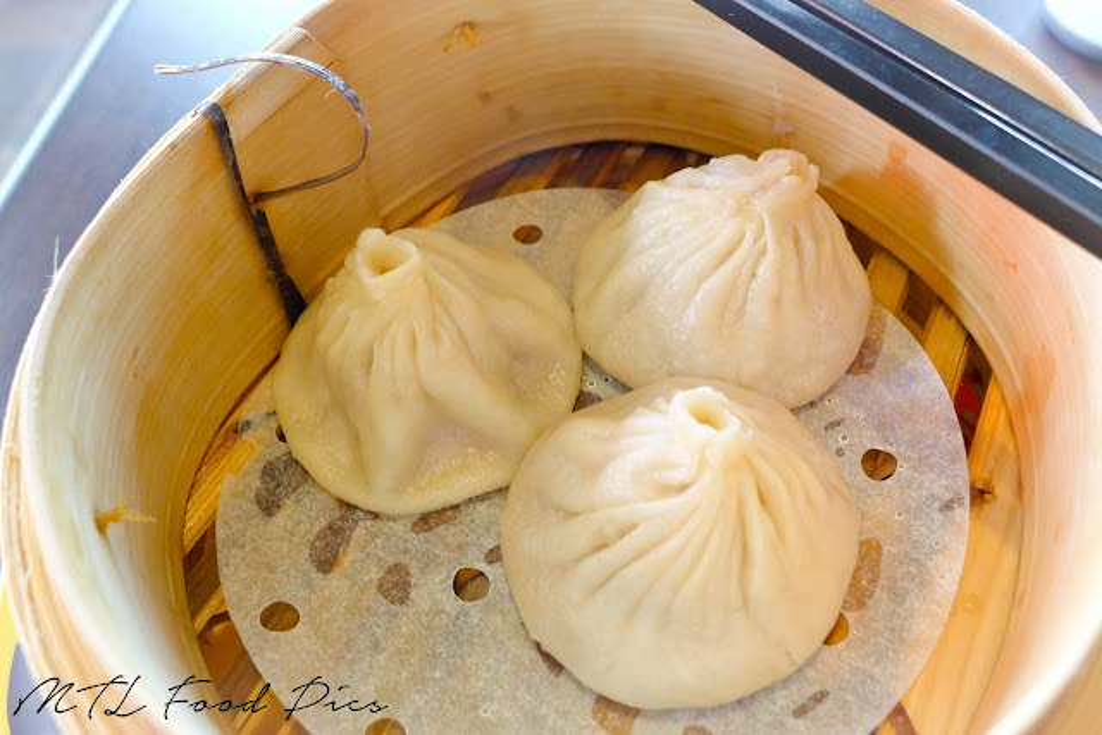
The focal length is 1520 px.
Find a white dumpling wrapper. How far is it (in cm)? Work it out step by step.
Position in the image: (681, 544)
Edge pixels: (501, 551), (856, 534)
Size in the image = √((856 − 501)² + (551 − 534)²) = 355 px
Real size ≈ 5.8 cm
Distance from the camera = focal length × real size ÷ size in the image = 1520 × 5.8 ÷ 355 = 24.8 cm
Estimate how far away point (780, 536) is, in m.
0.249
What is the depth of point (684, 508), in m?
0.244
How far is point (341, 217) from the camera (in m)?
0.300
